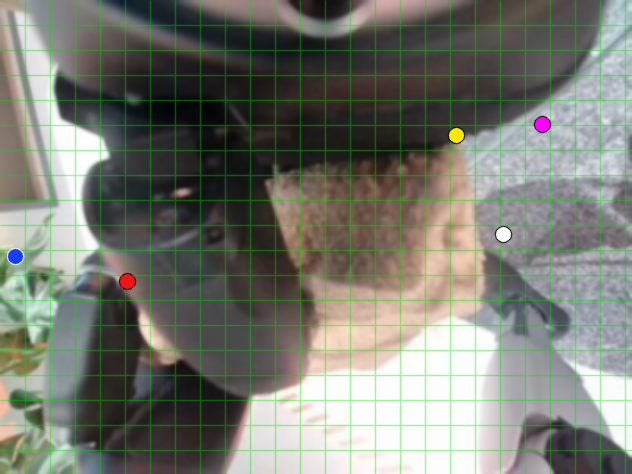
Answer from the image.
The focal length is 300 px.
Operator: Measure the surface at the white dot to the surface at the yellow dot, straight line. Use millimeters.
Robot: 516
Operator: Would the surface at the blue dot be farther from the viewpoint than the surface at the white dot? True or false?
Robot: True.
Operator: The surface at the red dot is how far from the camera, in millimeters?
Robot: 61
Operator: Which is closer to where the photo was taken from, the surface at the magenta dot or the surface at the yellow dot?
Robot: surface at the yellow dot
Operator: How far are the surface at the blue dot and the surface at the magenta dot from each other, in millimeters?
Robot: 1573
